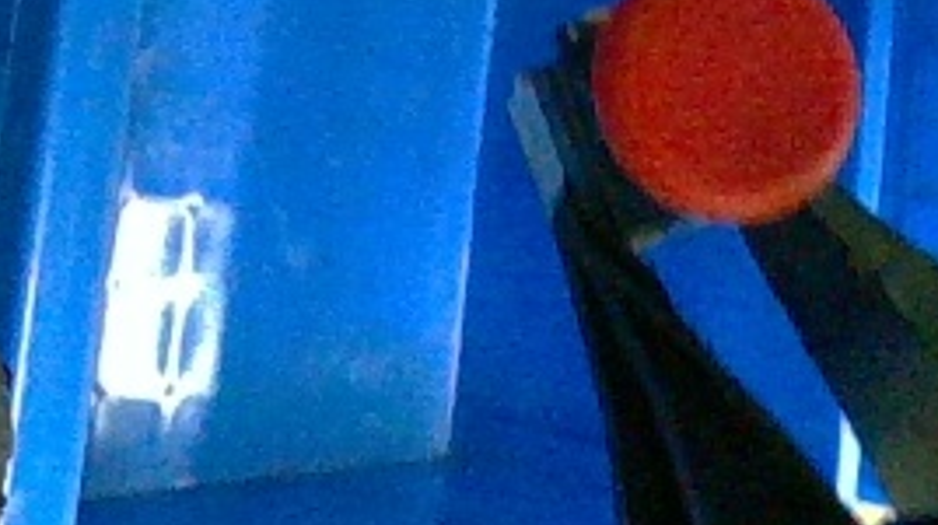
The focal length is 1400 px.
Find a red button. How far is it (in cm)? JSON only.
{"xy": [729, 92], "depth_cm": 19.7}
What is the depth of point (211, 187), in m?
0.47
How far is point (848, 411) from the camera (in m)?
0.23
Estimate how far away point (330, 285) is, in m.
0.52
